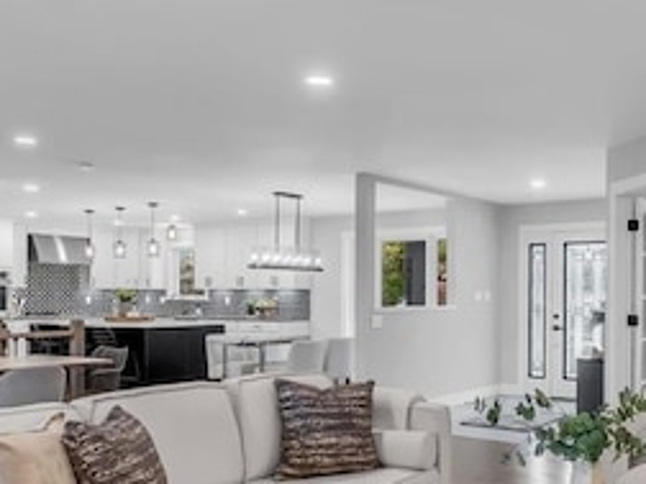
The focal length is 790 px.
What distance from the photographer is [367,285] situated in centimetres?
702

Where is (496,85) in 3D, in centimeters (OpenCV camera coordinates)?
(97, -85, 432)

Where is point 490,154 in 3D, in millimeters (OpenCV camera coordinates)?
(1364, -691, 6245)

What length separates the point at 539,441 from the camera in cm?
218

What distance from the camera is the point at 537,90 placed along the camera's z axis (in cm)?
440

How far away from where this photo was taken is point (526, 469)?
16.8 feet

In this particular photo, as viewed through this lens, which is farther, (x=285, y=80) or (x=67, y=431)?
(x=285, y=80)

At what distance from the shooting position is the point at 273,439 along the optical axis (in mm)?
3473

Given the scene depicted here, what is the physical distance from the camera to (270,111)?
5034 mm

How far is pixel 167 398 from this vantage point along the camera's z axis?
10.5 feet

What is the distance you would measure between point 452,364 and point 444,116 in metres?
4.36

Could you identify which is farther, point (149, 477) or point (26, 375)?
point (26, 375)

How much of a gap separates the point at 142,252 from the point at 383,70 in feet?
30.2

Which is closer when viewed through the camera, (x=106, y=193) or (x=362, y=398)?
(x=362, y=398)

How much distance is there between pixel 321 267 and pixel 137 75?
580 cm

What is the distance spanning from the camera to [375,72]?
4154 millimetres

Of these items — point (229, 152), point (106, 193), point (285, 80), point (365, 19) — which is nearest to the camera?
point (365, 19)

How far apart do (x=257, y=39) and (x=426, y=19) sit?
81 centimetres

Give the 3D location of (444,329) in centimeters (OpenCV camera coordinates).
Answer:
(139, 99, 870)

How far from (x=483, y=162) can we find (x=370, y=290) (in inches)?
60.0

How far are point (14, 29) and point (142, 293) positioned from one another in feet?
29.4

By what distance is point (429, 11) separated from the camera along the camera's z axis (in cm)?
327

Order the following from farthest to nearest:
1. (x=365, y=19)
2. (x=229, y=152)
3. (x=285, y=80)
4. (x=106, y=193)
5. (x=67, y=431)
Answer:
(x=106, y=193) → (x=229, y=152) → (x=285, y=80) → (x=365, y=19) → (x=67, y=431)
